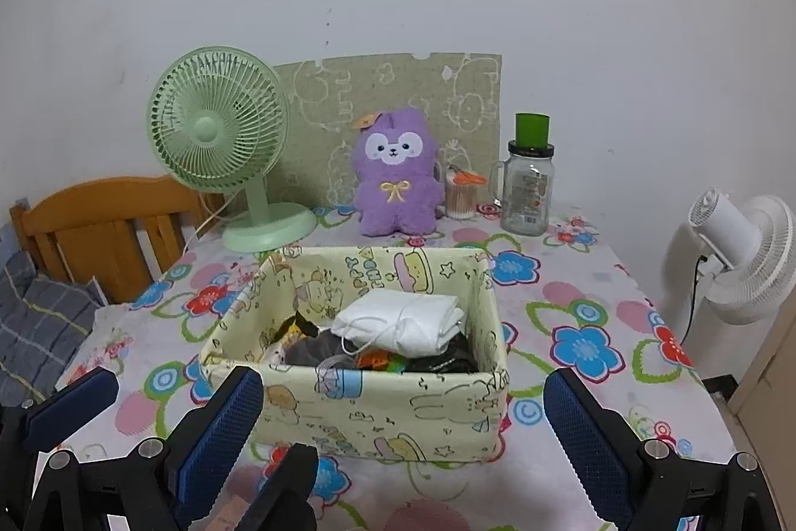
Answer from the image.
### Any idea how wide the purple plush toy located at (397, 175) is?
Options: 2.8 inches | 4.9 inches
4.9 inches

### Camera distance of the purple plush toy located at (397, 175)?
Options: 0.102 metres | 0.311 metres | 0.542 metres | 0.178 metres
0.542 metres

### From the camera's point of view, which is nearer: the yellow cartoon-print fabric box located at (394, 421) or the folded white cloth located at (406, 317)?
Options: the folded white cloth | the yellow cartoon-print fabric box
the yellow cartoon-print fabric box

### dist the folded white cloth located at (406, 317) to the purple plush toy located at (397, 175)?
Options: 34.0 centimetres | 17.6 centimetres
34.0 centimetres

